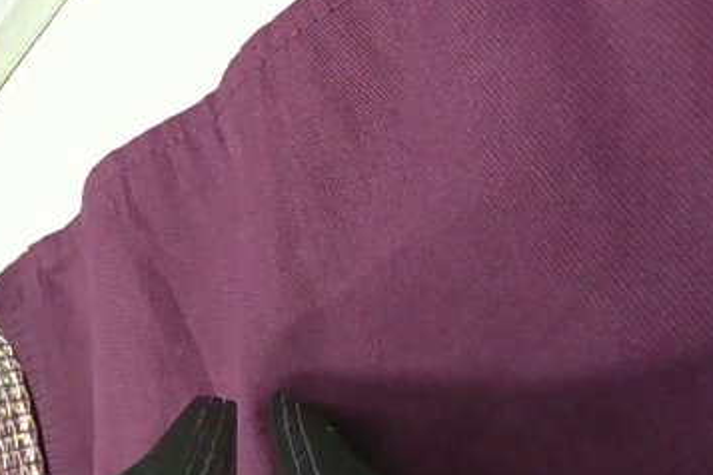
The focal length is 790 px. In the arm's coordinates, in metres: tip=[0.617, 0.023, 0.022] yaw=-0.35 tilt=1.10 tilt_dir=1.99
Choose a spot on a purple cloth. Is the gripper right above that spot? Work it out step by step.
Purple cloth: at (536, 198)
Where the gripper would land: (263, 398)
Gap right in the image ≈ 0.054 m
Gap up in the image ≈ 0.040 m
Image right, in the arm's axes = (cos(yaw), sin(yaw)) = (cos(-0.35), sin(-0.35)) = (0.939, -0.343)
Image up, in the arm's axes = (-sin(yaw), cos(yaw)) = (0.343, 0.939)
Move = gap right × image right + gap up × image up = 0.054 × (0.939, -0.343) + 0.040 × (0.343, 0.939) = (0.064, 0.019) m
Target = tip + move = (0.617, 0.023) + (0.064, 0.019) = (0.681, 0.042) m
Distance to move = √(0.064² + 0.019²) = 0.067 m
Lined up (within 0.02 m)? 0.067 ≥ 0.02, so no
